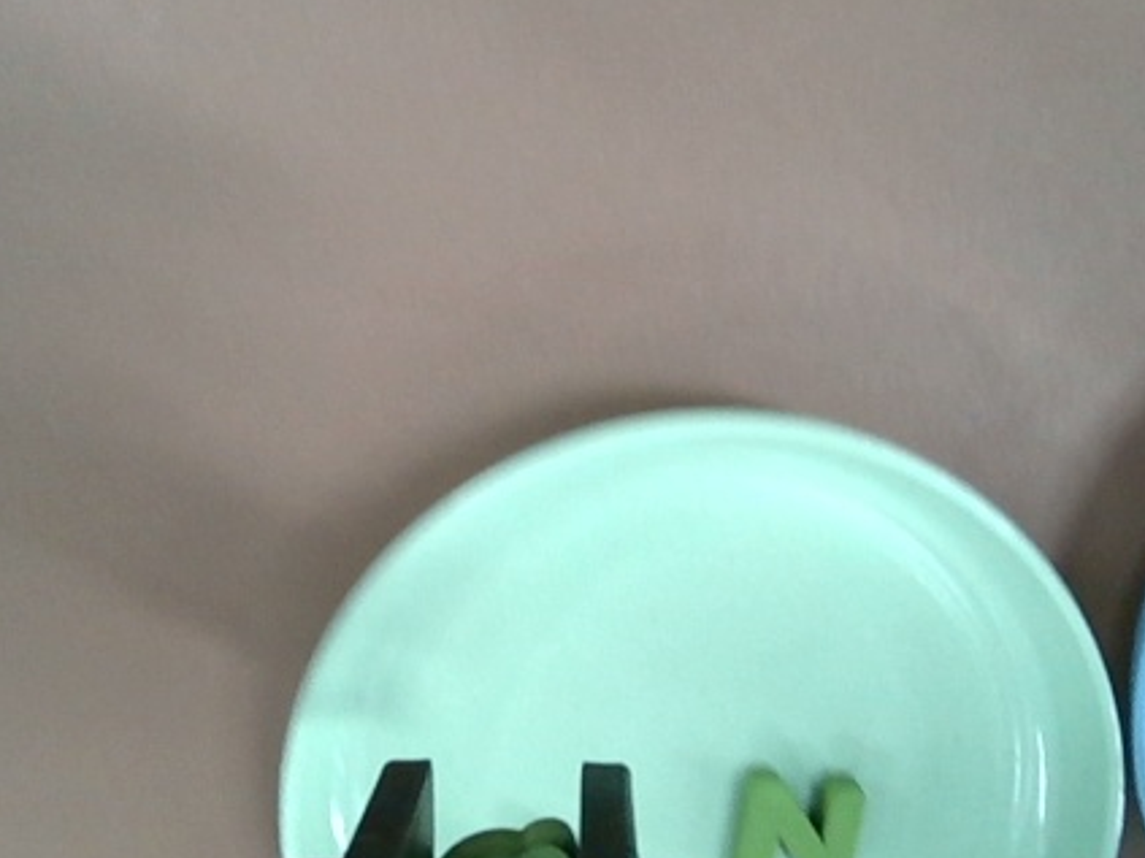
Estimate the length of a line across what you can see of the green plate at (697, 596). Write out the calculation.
Real size ≈ 18.3 cm
Edges: (350, 599), (1118, 759)
Size in the image = √((1118 - 350)² + (759 - 599)²) = 784 px
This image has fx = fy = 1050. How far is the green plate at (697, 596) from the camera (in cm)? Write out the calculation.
Distance = focal length · real size / size in the image = 1050 · 18.3 / 784 = 24.5 cm
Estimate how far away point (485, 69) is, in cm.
23.6
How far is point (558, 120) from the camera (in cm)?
23.8
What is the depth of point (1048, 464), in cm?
25.9
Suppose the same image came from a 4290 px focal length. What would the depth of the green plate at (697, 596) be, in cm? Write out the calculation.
Distance = focal length · real size / size in the image = 4290 · 18.3 / 784 = 100.1 cm
